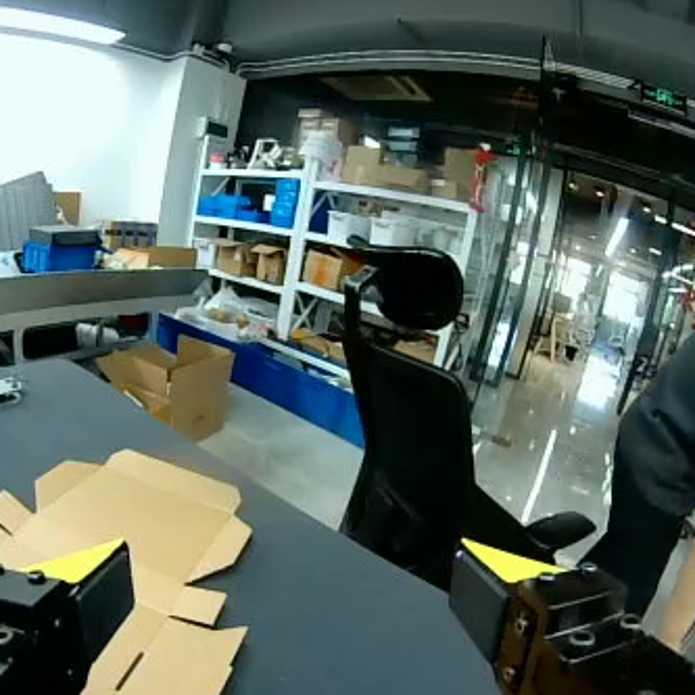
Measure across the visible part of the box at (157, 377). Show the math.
Physical size ~ 66.3 cm
Endpoints: (99, 359), (225, 398)
Apparent size = sqrt((225 - 99)**2 + (398 - 359)**2) = 132 px
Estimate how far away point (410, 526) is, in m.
0.910
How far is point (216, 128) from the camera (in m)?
3.286
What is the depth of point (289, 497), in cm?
184.5
